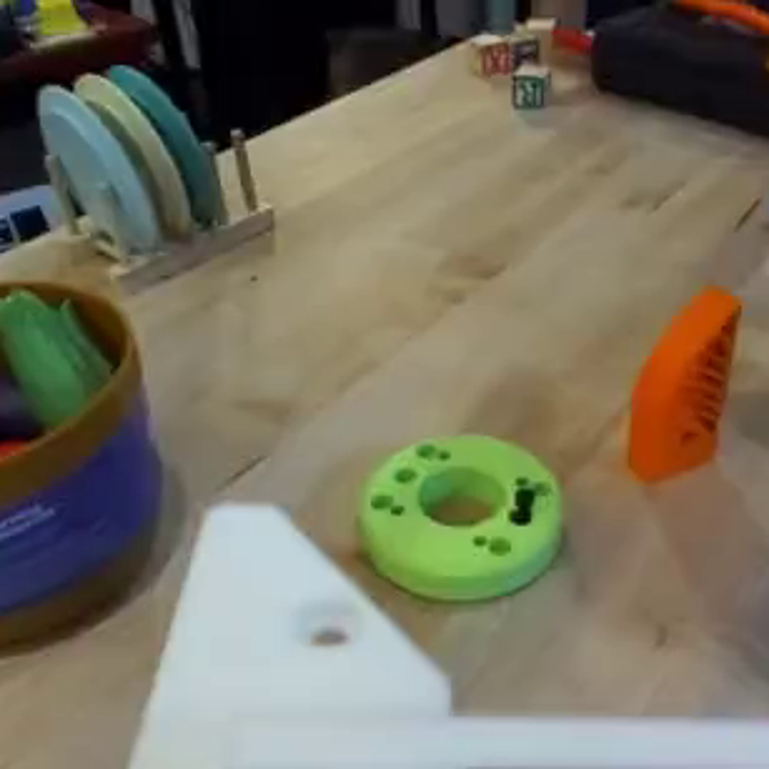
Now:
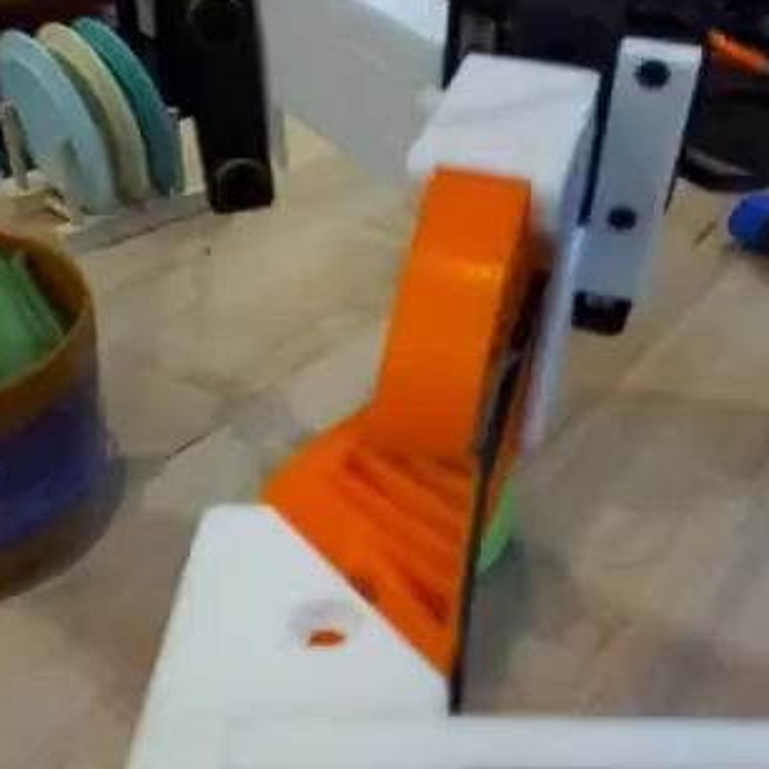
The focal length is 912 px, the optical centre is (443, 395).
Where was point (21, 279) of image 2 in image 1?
[68, 326]
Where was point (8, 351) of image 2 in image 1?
[61, 397]
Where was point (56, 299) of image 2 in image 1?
[103, 342]
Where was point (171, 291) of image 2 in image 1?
[220, 322]
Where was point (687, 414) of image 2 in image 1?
[739, 400]
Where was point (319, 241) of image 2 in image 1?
[360, 259]
